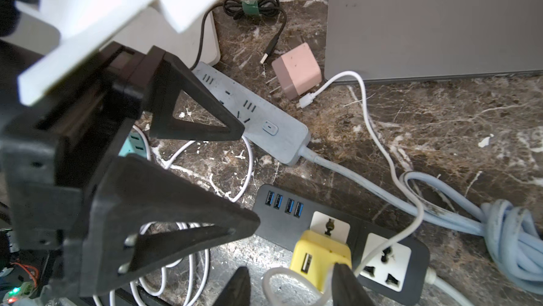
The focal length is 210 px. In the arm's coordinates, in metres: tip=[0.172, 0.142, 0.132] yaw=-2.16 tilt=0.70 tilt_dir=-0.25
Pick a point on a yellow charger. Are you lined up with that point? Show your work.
Yellow charger: at (318, 251)
Going straight down, the gripper lands at: (312, 251)
Offset right in the picture ≈ 0.004 m
Offset up in the picture ≈ 0.000 m
Picture right, in the arm's axes = (cos(yaw), sin(yaw)) = (cos(-2.16), sin(-2.16)) = (-0.556, -0.831)
Picture up, in the arm's axes = (-sin(yaw), cos(yaw)) = (0.831, -0.556)
Move = offset right × picture right + offset up × picture up = 0.004 × (-0.556, -0.831) + 0.000 × (0.831, -0.556) = (-0.002, -0.003) m
Target = tip + move = (0.172, 0.142) + (-0.002, -0.003) = (0.170, 0.139) m
Distance to move = √((-0.002)² + (-0.003)²) = 0.004 m
Lined up (within 0.02 m)? 0.004 < 0.02, so yes
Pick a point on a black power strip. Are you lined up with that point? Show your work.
Black power strip: at (288, 212)
Going straight down, the gripper lands at: (312, 251)
Offset right in the picture ≈ -0.032 m
Offset up in the picture ≈ 0.022 m
Picture right, in the arm's axes = (cos(yaw), sin(yaw)) = (cos(-2.16), sin(-2.16)) = (-0.556, -0.831)
Picture up, in the arm's axes = (-sin(yaw), cos(yaw)) = (0.831, -0.556)
Move = offset right × picture right + offset up × picture up = -0.032 × (-0.556, -0.831) + 0.022 × (0.831, -0.556) = (0.036, 0.014) m
Target = tip + move = (0.172, 0.142) + (0.036, 0.014) = (0.208, 0.156) m
Distance to move = √(0.036² + 0.014²) = 0.039 m
Lined up (within 0.02 m)? 0.039 ≥ 0.02, so no
